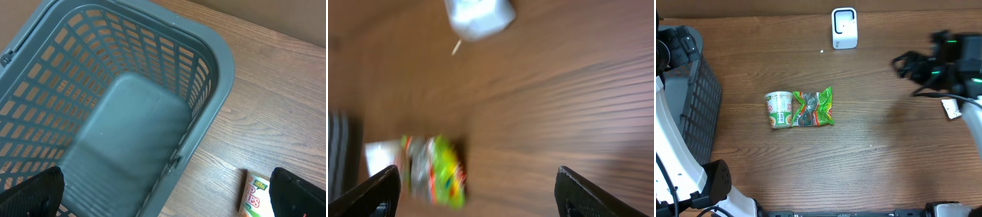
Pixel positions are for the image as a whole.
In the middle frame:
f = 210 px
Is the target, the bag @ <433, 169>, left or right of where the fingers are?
Left for the bag @ <433, 169>.
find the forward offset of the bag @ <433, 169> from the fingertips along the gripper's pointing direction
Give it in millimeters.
The bag @ <433, 169>: 202 mm.
